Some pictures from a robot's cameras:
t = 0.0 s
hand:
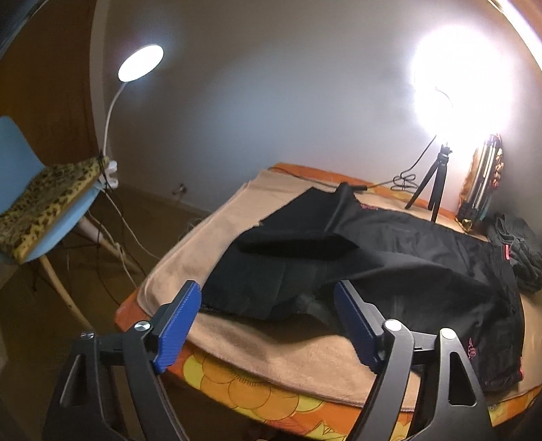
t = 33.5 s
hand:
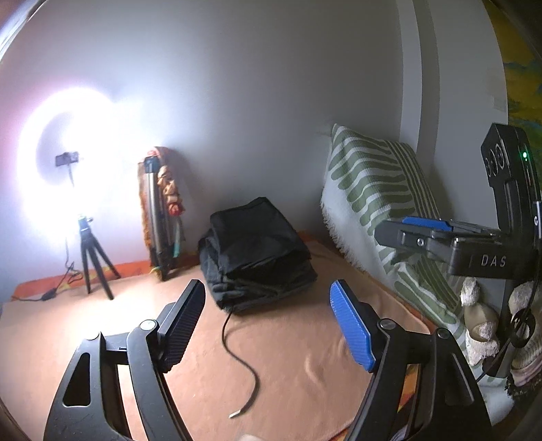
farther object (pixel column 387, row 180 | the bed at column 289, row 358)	pixel column 387, row 180
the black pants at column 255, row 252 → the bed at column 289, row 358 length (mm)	204
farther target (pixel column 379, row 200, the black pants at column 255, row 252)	pixel column 379, row 200
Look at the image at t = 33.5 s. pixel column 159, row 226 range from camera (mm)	431
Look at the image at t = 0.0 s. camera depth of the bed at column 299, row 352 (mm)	193
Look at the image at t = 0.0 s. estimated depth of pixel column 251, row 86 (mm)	563
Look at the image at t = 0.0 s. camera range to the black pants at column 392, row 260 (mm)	253
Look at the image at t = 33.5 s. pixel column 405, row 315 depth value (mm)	384
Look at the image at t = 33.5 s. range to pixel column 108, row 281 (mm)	402
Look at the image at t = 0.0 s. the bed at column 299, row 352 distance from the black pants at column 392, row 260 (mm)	173
